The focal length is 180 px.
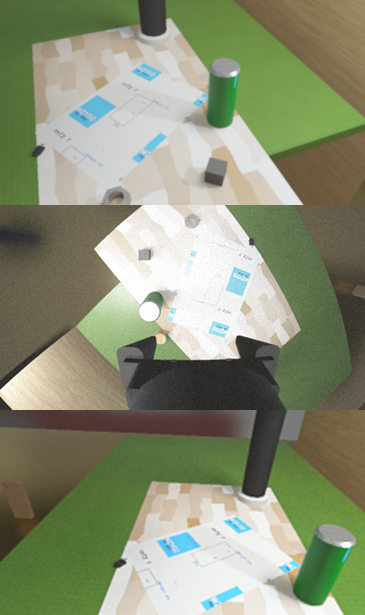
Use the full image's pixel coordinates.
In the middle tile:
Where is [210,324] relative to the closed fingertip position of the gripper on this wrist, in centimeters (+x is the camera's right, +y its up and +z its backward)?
(7.7, -2.2, -40.9)

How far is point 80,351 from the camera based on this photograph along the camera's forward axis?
0.59 meters

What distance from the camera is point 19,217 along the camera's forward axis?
3.749 feet

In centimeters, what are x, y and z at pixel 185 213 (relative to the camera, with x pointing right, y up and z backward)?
(0.7, 27.5, -48.8)

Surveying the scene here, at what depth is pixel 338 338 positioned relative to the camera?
63.9cm

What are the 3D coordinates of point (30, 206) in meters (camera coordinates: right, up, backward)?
(-1.436, 0.960, -1.134)

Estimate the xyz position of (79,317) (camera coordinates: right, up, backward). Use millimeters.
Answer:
(-906, -87, -1435)

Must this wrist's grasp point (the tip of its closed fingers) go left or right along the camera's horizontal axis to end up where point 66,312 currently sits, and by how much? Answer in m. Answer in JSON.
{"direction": "left", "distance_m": 1.047}

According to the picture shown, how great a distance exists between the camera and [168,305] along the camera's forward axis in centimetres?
55.6

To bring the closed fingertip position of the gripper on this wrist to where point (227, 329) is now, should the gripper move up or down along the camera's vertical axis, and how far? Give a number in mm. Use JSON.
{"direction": "down", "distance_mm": 43}

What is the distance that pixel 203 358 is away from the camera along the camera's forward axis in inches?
23.97

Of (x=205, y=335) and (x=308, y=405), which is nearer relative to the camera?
(x=205, y=335)

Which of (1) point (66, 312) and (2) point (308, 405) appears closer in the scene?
(2) point (308, 405)

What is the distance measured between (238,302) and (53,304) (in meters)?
1.59

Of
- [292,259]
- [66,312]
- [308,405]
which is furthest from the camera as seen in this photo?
[66,312]

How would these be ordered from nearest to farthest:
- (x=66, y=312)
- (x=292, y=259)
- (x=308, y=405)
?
(x=292, y=259) < (x=308, y=405) < (x=66, y=312)

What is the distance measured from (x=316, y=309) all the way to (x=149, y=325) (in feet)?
2.08

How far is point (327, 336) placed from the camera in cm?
62.9

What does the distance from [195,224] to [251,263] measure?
0.690 feet

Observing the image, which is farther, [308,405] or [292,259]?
[308,405]

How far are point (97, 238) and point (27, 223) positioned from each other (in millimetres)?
837

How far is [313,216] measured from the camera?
130.3 centimetres

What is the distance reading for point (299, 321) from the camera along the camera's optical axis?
0.60m

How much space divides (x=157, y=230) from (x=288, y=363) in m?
0.70

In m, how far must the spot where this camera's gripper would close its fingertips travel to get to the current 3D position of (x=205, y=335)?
0.43

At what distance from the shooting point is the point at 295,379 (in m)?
0.67

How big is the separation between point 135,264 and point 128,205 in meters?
1.02
